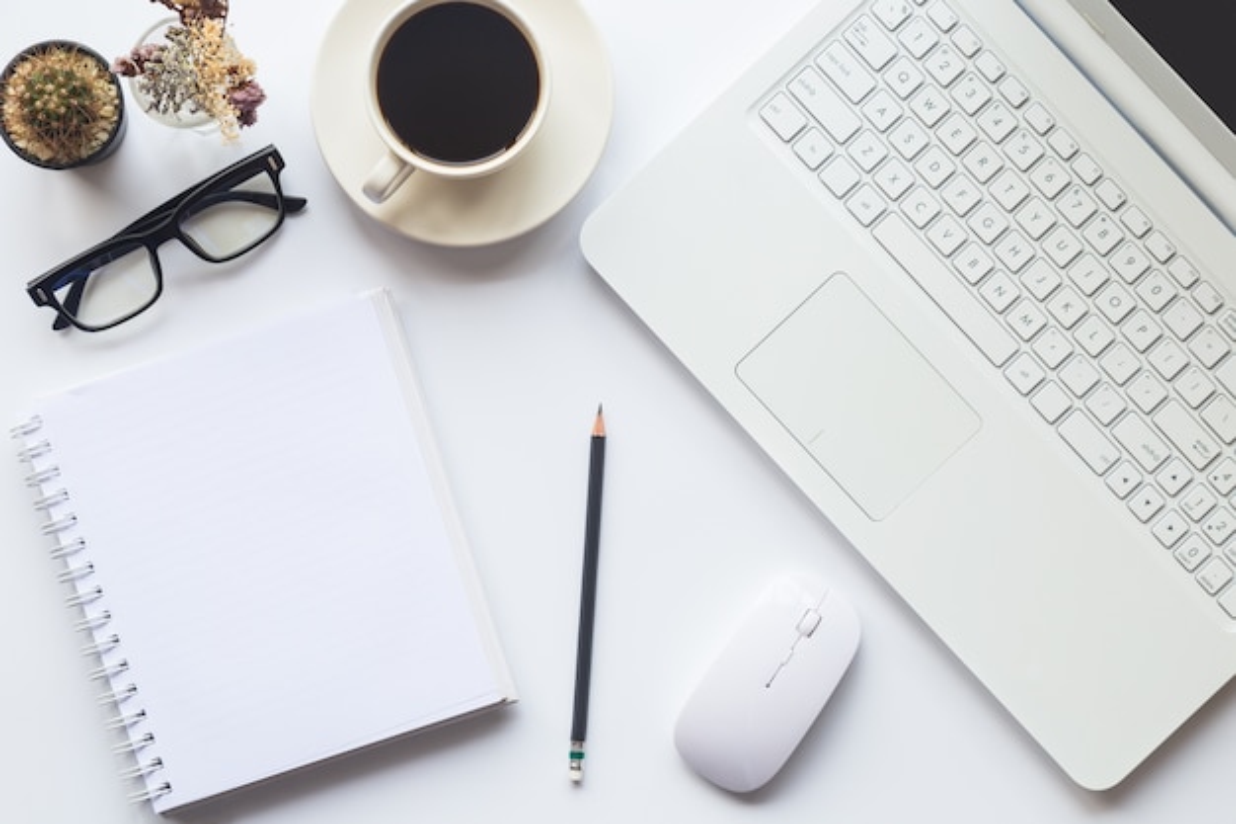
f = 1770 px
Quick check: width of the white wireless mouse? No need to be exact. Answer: ~0.06 metres
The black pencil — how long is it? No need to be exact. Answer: ~0.18 metres
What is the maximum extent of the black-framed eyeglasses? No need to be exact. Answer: ~0.14 metres
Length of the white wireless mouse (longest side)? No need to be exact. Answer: ~0.11 metres
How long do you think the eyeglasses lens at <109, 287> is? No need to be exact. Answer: ~0.05 metres
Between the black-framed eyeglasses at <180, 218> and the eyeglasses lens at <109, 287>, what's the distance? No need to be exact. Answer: ~0.05 metres
